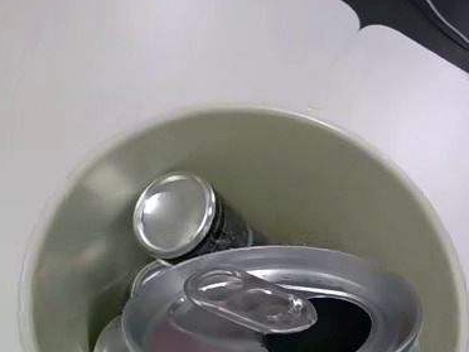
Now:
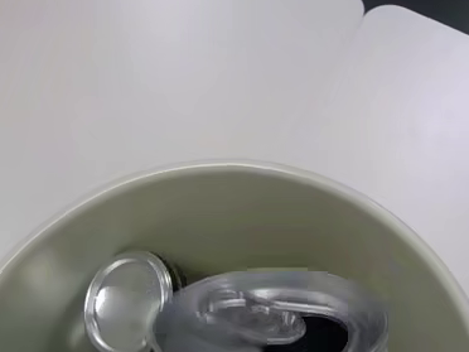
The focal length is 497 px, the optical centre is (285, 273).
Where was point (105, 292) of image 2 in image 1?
[156, 198]
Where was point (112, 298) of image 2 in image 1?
[163, 204]
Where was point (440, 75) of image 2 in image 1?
[422, 90]
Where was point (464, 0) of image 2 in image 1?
[439, 41]
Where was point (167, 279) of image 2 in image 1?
[212, 196]
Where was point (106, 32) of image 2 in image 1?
[128, 8]
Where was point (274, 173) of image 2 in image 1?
[307, 119]
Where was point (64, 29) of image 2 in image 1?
[89, 0]
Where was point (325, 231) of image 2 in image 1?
[339, 174]
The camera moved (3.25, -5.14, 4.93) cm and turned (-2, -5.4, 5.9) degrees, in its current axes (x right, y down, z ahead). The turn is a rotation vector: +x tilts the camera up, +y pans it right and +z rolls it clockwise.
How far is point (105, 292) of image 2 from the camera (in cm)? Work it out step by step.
In image 1: (156, 198)
Lens distortion: small
Without the rotation = (156, 198) rotated by (2, 5.4, -5.9) degrees = (197, 193)
Parallax in y = 193 - 292 = -99 px
Pixels from centre = 193 - 273 = -80 px
Depth = (focal length * move down - pixels from centre * move ahead) / parallax = (497 * (-5.14) - (-80) * 4.93) / (-99) = (-2554.58 - (-394.4)) / (-99) = -2160.18 / (-99) = 21.8 cm
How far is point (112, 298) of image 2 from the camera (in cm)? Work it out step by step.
In image 1: (163, 204)
Lens distortion: small
Without the rotation = (163, 204) rotated by (2, 5.4, -5.9) degrees = (204, 198)
Parallax in y = 198 - 298 = -100 px
Pixels from centre = 198 - 273 = -75 px
Depth = (focal length * move down - pixels from centre * move ahead) / parallax = (497 * (-5.14) - (-75) * 4.93) / (-100) = (-2554.58 - (-369.75)) / (-100) = -2184.83 / (-100) = 21.8 cm
